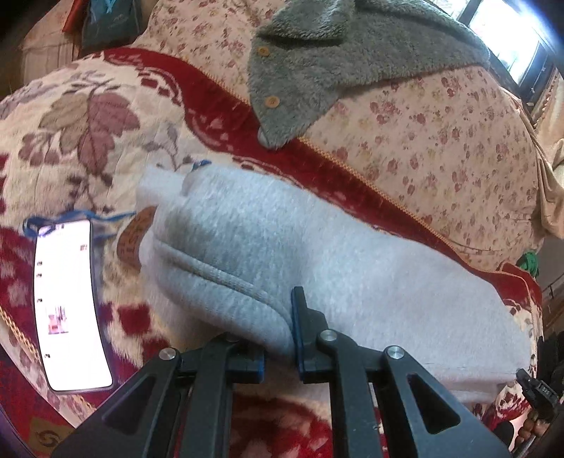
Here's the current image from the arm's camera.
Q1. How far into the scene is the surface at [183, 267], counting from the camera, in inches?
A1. 3.3 inches

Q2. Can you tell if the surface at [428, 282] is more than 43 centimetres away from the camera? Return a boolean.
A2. False

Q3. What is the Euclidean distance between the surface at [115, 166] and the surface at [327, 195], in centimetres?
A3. 34.3 centimetres

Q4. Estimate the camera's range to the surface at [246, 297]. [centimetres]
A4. 8.3 centimetres

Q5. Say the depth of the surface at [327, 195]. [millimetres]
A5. 380 millimetres

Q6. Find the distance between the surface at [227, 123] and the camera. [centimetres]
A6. 35.4 centimetres

